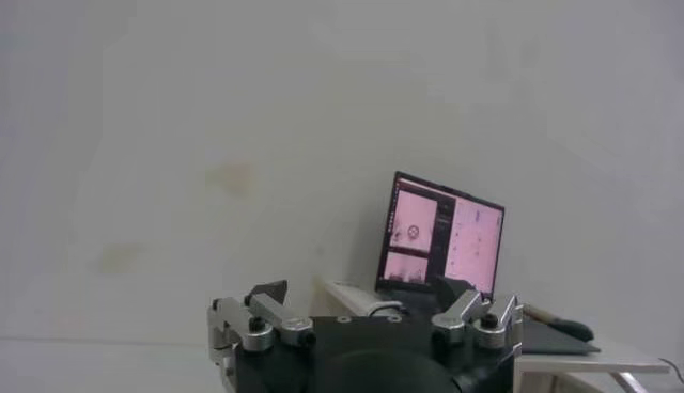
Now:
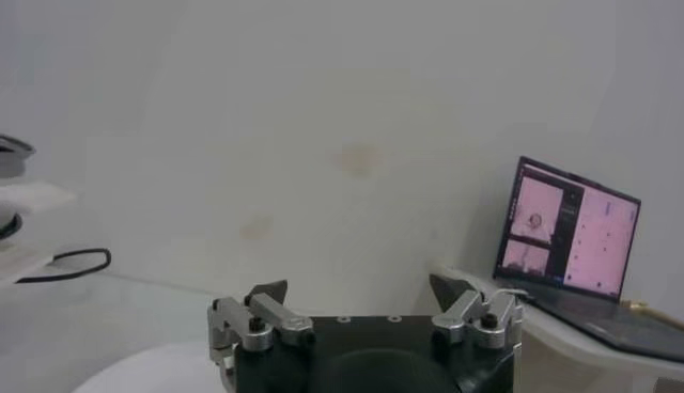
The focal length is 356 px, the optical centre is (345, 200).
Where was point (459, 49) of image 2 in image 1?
[334, 68]
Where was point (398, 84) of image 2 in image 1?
[274, 101]
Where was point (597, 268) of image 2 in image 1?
[472, 272]
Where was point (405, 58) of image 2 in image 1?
[280, 74]
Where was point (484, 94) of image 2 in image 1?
[362, 111]
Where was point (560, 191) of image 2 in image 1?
[434, 203]
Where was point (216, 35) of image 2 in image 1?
[55, 41]
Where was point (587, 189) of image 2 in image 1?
[458, 200]
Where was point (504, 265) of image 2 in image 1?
[386, 276]
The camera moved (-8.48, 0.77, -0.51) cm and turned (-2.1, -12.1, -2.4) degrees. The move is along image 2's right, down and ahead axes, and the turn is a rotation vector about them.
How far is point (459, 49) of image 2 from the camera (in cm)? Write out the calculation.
In image 1: (334, 68)
Lens distortion: small
Without the rotation = (334, 68) rotated by (2.1, 12.1, 2.4) degrees = (416, 52)
Parallax in x = 416 - 459 = -43 px
Pixels from centre = 416 - 345 = 71 px
Depth = (focal length · move right - pixels from centre · move ahead) / parallax = (356 · (-8.48) - 71 · (-0.51)) / (-43) = (-3018.88 - (-36.21)) / (-43) = -2982.67 / (-43) = 69.4 cm
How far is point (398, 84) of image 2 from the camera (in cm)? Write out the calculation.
In image 1: (274, 101)
Lens distortion: small
Without the rotation = (274, 101) rotated by (2.1, 12.1, 2.4) degrees = (354, 87)
Parallax in x = 354 - 398 = -44 px
Pixels from centre = 354 - 345 = 9 px
Depth = (focal length · move right - pixels from centre · move ahead) / parallax = (356 · (-8.48) - 9 · (-0.51)) / (-44) = (-3018.88 - (-4.59)) / (-44) = -3014.29 / (-44) = 68.5 cm
